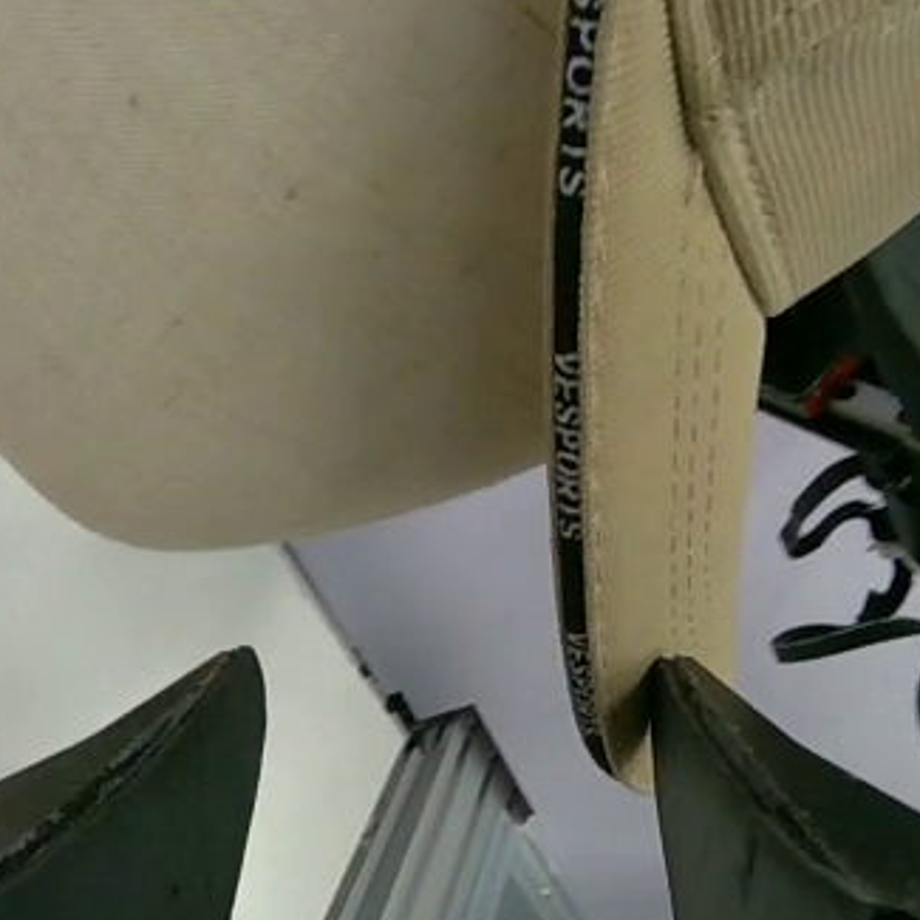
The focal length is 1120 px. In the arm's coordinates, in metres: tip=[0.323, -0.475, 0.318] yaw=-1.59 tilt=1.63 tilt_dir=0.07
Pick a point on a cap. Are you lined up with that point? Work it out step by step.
Cap: pixel (808, 35)
Going straight down, the gripper lands at: (460, 672)
Error right in the picture ~ -0.049 m (measured parallel to the ground, though from here the point appears right of the landing spot)
Error up in the picture ~ 0.011 m
Picture right, in the arm's axes = (cos(yaw), sin(yaw)) = (cos(-1.59), sin(-1.59)) = (-0.019, -1.000)
Picture up, in the arm's axes = (-sin(yaw), cos(yaw)) = (1.000, -0.019)
Move = error right * picture right + error up * picture up = -0.049 * (-0.019, -1.000) + 0.011 * (1.000, -0.019) = (0.012, 0.049) m
New position = tip + move = (0.323, -0.475) + (0.012, 0.049) = (0.335, -0.426) m
Length of the move = sqrt(0.012**2 + 0.049**2) = 0.050 m
Lined up (within 0.02 m)? 0.050 >= 0.02, so no
